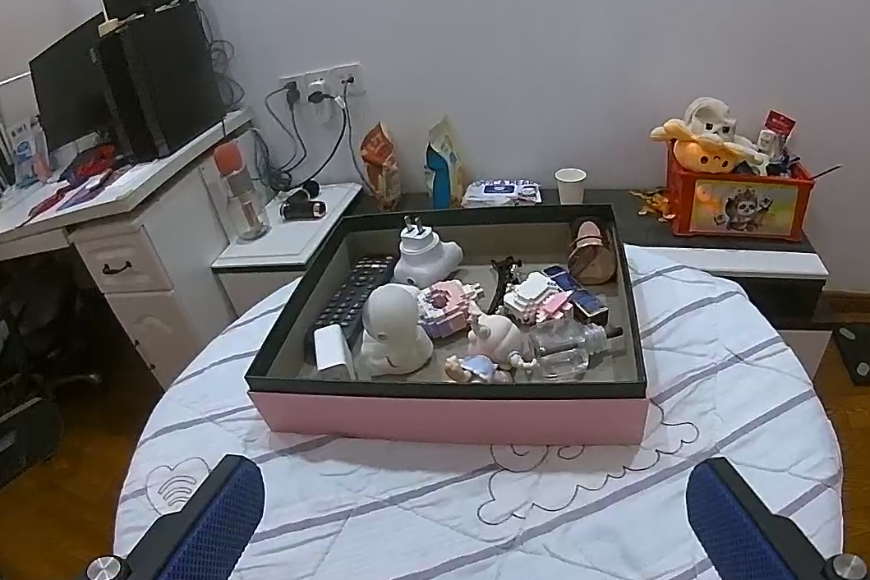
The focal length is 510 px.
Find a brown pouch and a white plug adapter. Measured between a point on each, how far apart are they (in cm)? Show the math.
Brown pouch: at (595, 253), depth ≈ 43.9 cm
White plug adapter: at (425, 253), depth ≈ 46.2 cm
Difference across the image ≈ 15.2 cm
Depth difference = 46.2 - 43.9 = 2.3 cm
Straight-line distance = √(difference across the image² + depth difference²) = √(15.2² + 2.3²) = 15.4 cm
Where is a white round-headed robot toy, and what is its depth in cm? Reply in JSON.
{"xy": [396, 331], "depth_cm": 37.3}
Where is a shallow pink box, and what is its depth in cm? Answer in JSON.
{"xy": [449, 419], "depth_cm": 33.1}
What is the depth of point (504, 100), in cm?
118.8
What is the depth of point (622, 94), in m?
1.119
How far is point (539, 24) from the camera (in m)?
1.049
